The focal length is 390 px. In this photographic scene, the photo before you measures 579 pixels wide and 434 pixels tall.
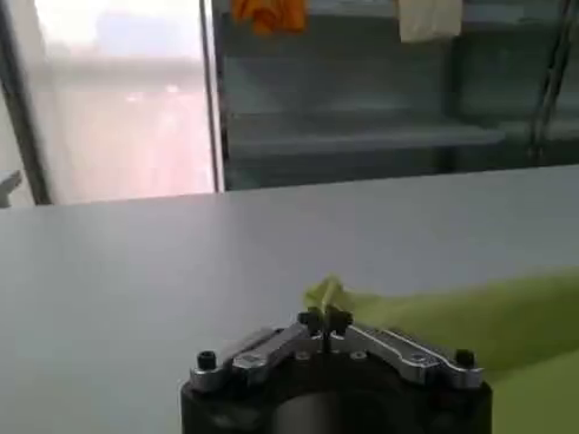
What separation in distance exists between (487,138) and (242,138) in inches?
31.36

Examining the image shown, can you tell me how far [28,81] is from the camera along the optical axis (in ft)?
4.670

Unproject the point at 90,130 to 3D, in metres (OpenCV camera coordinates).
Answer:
(-0.770, -0.335, 1.521)

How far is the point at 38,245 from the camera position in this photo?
408 millimetres

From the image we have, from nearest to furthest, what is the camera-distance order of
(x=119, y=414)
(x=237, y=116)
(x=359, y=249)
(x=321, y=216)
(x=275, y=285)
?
(x=119, y=414)
(x=275, y=285)
(x=359, y=249)
(x=321, y=216)
(x=237, y=116)

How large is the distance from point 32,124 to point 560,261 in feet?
5.557

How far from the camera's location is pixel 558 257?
380 millimetres

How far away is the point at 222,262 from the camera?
0.377 meters

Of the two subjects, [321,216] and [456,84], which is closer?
[321,216]

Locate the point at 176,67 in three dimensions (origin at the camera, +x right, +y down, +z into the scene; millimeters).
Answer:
(-426, -562, 1480)

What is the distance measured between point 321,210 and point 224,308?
8.67 inches

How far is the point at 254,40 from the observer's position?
131.7cm

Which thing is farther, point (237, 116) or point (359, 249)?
point (237, 116)

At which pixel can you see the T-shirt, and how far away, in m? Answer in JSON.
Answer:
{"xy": [511, 324], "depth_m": 0.240}

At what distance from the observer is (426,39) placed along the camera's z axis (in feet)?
3.528

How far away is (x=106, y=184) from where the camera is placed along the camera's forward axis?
1612mm

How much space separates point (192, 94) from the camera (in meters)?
1.520

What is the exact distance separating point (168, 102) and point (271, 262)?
4.349 feet
